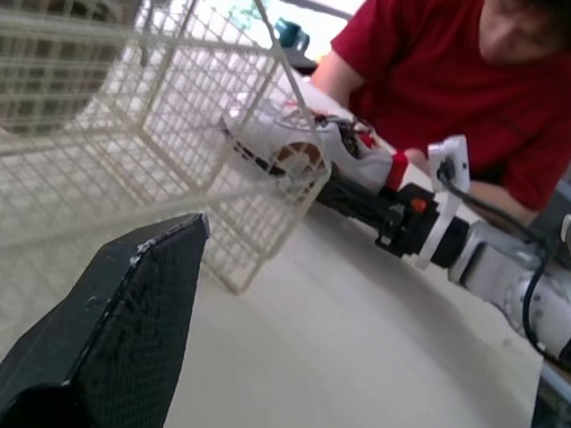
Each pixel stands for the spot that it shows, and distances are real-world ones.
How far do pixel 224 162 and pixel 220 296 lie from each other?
0.09m

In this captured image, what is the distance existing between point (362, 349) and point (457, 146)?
0.17 metres

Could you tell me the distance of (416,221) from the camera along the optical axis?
1.419ft

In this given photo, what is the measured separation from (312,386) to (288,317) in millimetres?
54

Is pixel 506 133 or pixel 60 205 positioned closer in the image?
pixel 60 205

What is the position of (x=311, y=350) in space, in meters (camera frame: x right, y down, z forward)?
(0.017, 0.089, 0.340)

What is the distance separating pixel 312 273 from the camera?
408mm

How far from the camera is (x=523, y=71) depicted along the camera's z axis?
0.88 metres

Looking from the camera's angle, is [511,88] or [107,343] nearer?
[107,343]

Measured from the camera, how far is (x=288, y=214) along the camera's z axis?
33.3 centimetres

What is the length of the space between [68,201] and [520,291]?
1.105 ft

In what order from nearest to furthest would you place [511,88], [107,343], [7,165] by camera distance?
[107,343] → [7,165] → [511,88]

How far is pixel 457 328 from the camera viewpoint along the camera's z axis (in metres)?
0.45

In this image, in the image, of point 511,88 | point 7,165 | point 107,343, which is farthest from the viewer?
point 511,88

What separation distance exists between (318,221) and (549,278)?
0.20m

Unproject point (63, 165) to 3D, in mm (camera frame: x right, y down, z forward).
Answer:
(-149, -33, 360)

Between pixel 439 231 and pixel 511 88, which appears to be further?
pixel 511 88

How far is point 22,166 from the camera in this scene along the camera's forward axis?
33.8cm

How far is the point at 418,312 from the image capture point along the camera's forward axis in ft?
1.44

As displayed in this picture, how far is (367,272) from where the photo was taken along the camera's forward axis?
44.8 centimetres

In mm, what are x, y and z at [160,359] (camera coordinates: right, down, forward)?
(-19, 22, 80)

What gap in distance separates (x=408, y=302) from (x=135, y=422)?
39.5cm

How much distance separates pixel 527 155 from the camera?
935 mm
